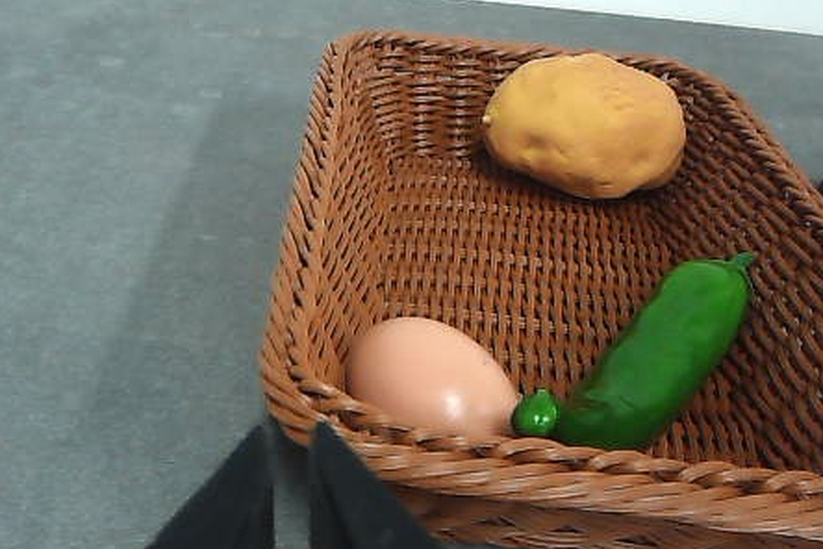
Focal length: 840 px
Operator: Under the rule 'ignore the orange-yellow oval fruit at (584, 127) unless it is the nearer of it and the egg at (427, 379) to the lens', is the orange-yellow oval fruit at (584, 127) ignored?
(A) no (B) yes
Robot: (B)
Operator: To shift a zoomed-in viewing window from the orange-yellow oval fruit at (584, 127) over to the egg at (427, 379), would the window move right or left?
(A) right (B) left
Robot: (B)
Operator: Which direction, as seen by the camera, would carry the egg at (427, 379) away from the green pepper at (658, 355) rather than toward it: right or left?
(A) right (B) left
Robot: (B)
Operator: Turned upside down by a half turn, would the image show the orange-yellow oval fruit at (584, 127) in its right half?
(A) no (B) yes
Robot: (A)
